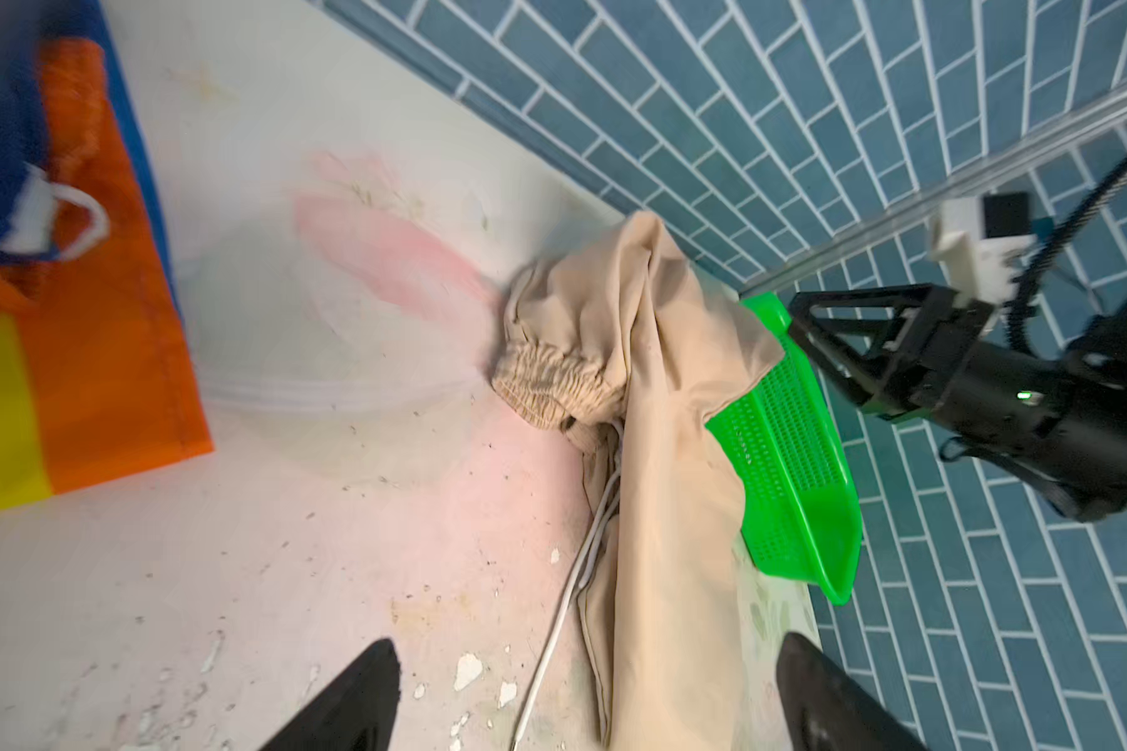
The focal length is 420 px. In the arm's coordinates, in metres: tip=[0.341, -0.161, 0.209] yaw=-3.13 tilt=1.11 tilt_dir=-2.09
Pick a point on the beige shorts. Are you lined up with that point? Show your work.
Beige shorts: pixel (677, 495)
Spot straight below the gripper: (310, 627)
Offset right in the picture ≈ 0.238 m
Offset up in the picture ≈ 0.087 m
Picture right, in the arm's axes = (cos(yaw), sin(yaw)) = (cos(-3.13), sin(-3.13)) = (-1.000, -0.012)
Picture up, in the arm's axes = (-sin(yaw), cos(yaw)) = (0.012, -1.000)
Move = offset right * picture right + offset up * picture up = 0.238 * (-1.000, -0.012) + 0.087 * (0.012, -1.000) = (-0.237, -0.090) m
Goal = tip + move = (0.341, -0.161) + (-0.237, -0.090) = (0.104, -0.251) m
Length of the move = sqrt((-0.237)^2 + (-0.090)^2) = 0.254 m
Lined up (within 0.02 m)? 0.254 >= 0.02, so no
